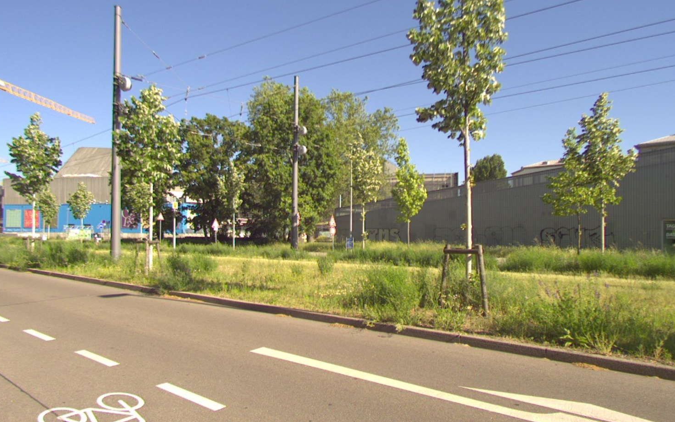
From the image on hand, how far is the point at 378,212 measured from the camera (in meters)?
46.9

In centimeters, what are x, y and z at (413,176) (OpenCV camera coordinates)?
(591, -265, 3641)

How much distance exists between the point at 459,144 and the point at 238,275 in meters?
8.38

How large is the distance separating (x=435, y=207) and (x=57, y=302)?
3636 centimetres

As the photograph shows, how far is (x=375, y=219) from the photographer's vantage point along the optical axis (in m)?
47.1

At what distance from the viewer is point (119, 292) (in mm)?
10850

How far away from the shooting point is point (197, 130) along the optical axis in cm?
5788

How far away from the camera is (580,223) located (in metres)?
29.2

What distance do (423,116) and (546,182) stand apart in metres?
31.9

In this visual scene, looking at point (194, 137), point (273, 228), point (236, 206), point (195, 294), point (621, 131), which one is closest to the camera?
point (195, 294)

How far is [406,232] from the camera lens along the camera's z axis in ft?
146

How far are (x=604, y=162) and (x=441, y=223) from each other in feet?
86.4

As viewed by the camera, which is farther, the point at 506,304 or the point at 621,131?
the point at 621,131

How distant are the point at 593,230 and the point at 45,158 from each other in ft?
113

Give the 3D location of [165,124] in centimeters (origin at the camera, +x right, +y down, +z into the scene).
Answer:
(-512, -249, 1355)

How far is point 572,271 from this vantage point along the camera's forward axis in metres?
14.7

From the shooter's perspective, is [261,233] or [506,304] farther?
[261,233]

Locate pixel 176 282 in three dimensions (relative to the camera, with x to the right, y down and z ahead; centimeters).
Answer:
(-357, 154, 999)

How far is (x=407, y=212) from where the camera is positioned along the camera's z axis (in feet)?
120

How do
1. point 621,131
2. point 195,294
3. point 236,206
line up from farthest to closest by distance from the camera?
1. point 236,206
2. point 621,131
3. point 195,294

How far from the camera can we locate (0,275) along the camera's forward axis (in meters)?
15.2

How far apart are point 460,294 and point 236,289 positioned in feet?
15.5
